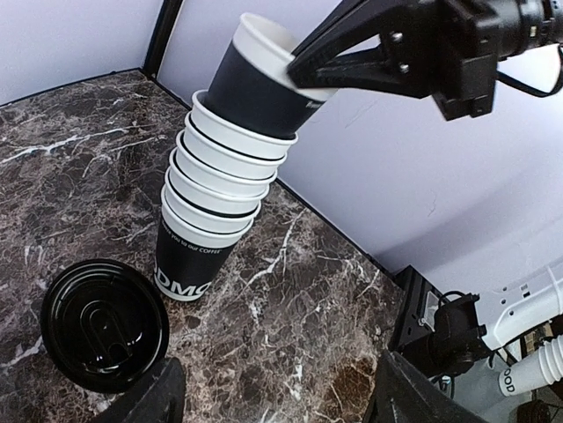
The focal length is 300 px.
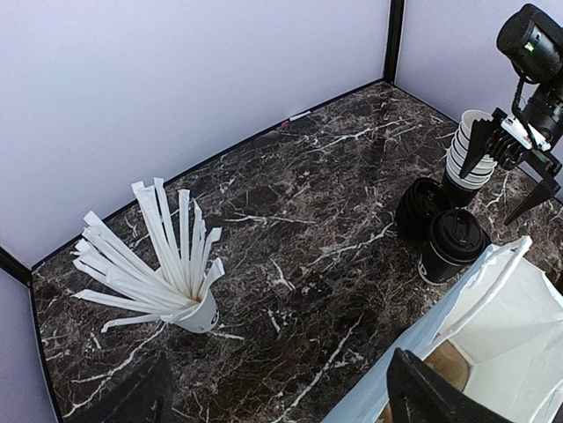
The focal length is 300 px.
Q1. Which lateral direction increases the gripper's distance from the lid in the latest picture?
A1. left

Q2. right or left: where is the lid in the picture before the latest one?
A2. left

